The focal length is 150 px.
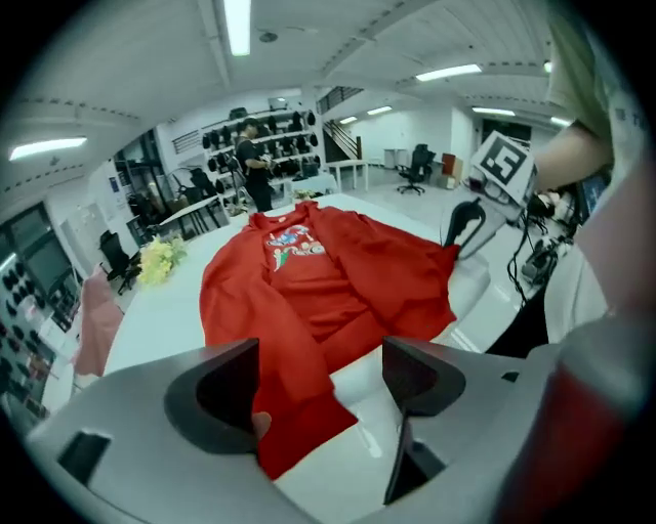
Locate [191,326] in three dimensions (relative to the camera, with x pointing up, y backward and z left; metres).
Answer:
(-0.108, -0.198, 0.222)

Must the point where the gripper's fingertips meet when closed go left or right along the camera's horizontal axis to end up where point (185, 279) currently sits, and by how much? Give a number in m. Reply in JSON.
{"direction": "left", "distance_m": 0.345}

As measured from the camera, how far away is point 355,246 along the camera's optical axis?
0.256 meters

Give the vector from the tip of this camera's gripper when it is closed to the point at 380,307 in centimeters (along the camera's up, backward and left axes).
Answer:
(0.0, -6.3, -5.8)

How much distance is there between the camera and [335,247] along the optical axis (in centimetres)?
26.3

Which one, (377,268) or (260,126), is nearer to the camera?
(377,268)

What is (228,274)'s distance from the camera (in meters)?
0.247

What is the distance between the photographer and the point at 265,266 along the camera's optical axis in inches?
9.98

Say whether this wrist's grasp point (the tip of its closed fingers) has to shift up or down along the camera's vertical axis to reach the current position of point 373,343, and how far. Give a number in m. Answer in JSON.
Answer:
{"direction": "down", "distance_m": 0.036}

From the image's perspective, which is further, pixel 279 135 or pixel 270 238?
pixel 279 135

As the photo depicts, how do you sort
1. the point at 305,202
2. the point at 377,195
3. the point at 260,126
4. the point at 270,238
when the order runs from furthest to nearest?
the point at 377,195, the point at 260,126, the point at 305,202, the point at 270,238

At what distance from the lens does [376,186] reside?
12.541ft

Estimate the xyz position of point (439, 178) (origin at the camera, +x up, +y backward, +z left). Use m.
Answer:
(2.436, -3.543, -3.304)

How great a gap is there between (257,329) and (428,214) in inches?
117.95

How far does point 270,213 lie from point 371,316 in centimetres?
52.2

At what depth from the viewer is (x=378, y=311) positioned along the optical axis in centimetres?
17.1

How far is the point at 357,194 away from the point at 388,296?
145.77 inches

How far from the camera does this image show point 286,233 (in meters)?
0.345

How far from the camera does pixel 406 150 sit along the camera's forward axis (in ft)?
14.058

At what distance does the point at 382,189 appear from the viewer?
3566 millimetres

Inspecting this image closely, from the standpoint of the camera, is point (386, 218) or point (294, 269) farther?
point (386, 218)

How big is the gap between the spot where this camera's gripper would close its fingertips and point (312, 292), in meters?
0.103

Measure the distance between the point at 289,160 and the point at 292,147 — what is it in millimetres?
239

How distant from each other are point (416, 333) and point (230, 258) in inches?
12.60

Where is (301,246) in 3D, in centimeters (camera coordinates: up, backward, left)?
(3.2, -30.1, 4.5)

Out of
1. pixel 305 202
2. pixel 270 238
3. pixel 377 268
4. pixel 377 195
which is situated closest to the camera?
pixel 377 268

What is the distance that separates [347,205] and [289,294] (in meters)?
0.412
